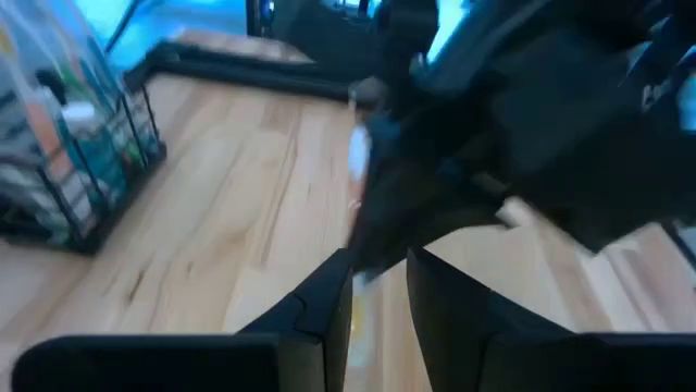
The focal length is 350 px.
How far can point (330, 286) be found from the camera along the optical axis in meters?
0.076

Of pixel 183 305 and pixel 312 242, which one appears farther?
pixel 312 242

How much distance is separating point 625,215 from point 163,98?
1.784 feet

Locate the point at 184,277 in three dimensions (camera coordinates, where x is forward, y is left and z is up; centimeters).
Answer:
(30.5, 14.5, -6.8)

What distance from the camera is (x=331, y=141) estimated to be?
1.567ft

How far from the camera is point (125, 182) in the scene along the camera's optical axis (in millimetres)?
347

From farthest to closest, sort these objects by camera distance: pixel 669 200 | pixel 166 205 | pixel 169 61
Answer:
pixel 169 61
pixel 166 205
pixel 669 200

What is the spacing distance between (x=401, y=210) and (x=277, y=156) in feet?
1.004

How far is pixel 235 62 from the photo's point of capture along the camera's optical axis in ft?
1.873

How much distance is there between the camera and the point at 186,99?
50.2cm

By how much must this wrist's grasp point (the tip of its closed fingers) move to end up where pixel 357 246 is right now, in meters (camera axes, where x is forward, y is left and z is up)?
(0.073, 0.007, -0.005)

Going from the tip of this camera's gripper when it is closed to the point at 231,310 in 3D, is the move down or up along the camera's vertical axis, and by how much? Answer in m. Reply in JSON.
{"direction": "down", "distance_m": 0.073}

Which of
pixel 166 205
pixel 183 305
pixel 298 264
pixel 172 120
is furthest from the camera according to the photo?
pixel 172 120

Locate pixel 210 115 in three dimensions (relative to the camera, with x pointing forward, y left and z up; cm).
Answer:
(48.2, 19.2, 11.4)

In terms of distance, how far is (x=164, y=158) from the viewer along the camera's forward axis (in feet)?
1.336

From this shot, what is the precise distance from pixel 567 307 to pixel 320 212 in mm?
263

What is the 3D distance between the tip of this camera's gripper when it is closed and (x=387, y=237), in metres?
0.063

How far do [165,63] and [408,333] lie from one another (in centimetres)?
52.2

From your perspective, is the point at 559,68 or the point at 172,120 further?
the point at 172,120

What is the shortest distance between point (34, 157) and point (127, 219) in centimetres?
10.7

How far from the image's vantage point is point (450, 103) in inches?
5.13

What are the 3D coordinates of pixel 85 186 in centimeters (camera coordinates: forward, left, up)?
(29.1, 22.1, 1.0)

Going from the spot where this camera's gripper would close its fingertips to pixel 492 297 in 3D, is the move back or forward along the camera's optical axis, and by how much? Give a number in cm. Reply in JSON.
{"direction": "back", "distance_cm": 3.8}

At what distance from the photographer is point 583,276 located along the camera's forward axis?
14.54 inches

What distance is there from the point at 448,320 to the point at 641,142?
0.074m

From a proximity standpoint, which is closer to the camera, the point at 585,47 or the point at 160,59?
the point at 585,47

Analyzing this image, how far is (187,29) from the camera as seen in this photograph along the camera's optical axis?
25.41 inches
